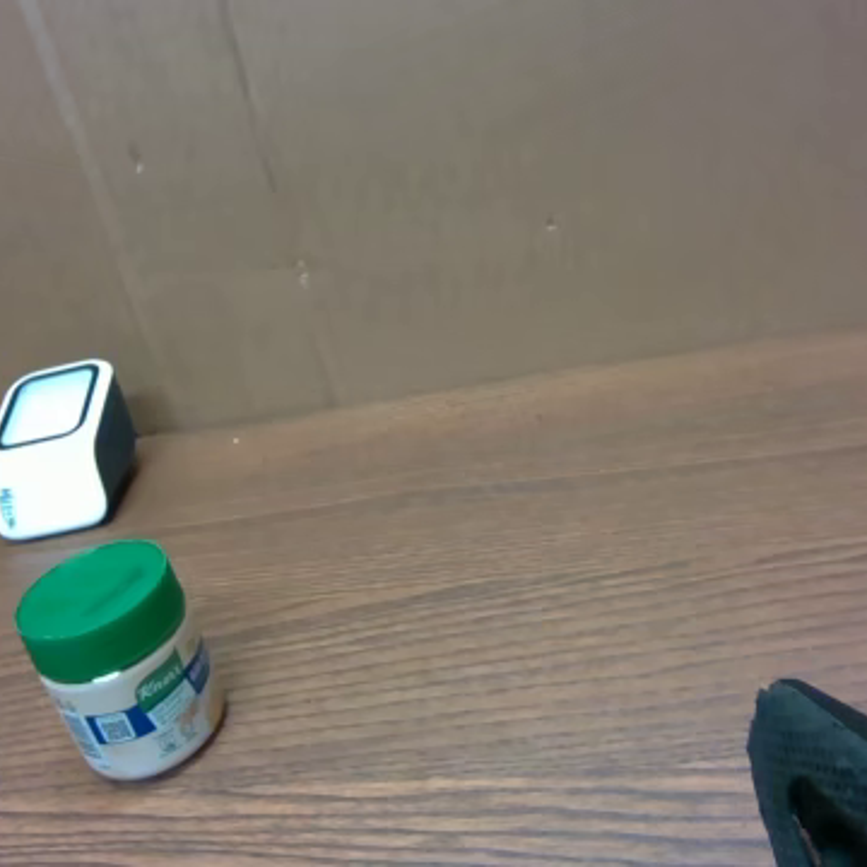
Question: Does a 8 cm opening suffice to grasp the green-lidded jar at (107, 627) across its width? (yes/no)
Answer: yes

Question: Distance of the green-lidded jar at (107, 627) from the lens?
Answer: about 30.2 cm

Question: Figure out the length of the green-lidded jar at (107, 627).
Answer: about 10.1 cm

